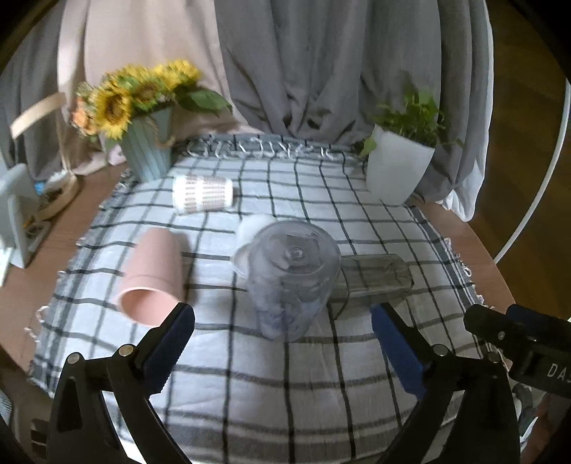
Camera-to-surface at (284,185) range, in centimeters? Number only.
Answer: 44
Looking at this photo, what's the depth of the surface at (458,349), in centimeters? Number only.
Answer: 21
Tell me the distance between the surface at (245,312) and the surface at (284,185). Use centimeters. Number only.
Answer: 28
